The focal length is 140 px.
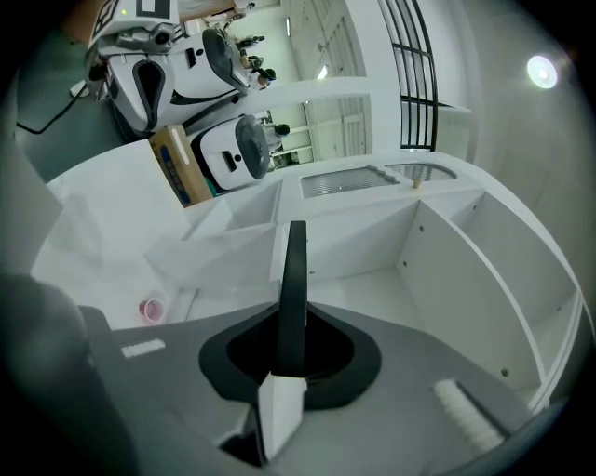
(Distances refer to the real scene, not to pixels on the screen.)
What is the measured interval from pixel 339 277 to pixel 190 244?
0.431 m

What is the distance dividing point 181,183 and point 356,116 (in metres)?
2.577

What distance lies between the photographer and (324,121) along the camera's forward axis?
337.7cm

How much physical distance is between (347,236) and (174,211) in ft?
2.397

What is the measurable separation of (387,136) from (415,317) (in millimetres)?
2099

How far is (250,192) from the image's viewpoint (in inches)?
20.76

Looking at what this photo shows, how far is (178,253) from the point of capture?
0.343 metres

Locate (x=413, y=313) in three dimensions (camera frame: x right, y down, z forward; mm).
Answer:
(309, 208, 278)

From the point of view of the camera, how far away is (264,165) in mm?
1133

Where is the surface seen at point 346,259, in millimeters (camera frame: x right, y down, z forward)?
(134, 66, 357)

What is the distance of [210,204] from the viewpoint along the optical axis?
1.836 ft

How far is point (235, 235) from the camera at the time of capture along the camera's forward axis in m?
0.295

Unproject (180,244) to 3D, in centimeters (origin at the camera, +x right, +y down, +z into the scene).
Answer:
(-31.8, 2.8, 32.3)

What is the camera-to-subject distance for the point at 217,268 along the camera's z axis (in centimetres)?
37.4

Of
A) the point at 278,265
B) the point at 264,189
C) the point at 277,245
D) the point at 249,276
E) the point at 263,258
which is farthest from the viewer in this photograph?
the point at 264,189

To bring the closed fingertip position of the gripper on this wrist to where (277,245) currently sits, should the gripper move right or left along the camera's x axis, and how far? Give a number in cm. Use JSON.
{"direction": "left", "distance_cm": 2.6}

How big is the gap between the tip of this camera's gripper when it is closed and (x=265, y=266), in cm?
26.7

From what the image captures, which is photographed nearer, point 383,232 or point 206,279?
point 383,232

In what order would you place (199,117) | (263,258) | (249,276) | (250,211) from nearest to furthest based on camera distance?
(263,258) → (249,276) → (250,211) → (199,117)

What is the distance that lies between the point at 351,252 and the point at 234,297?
40.3 cm

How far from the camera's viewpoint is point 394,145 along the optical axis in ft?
4.868

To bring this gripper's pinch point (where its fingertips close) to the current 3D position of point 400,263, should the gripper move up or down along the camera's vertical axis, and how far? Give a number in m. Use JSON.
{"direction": "down", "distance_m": 0.033}

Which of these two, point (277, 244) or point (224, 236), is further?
point (224, 236)

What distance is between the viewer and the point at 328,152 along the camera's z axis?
13.303 feet

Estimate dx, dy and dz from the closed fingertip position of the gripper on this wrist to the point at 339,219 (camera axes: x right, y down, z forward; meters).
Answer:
(0.094, -0.083, 0.170)

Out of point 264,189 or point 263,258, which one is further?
point 264,189

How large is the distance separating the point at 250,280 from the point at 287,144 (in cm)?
684.0
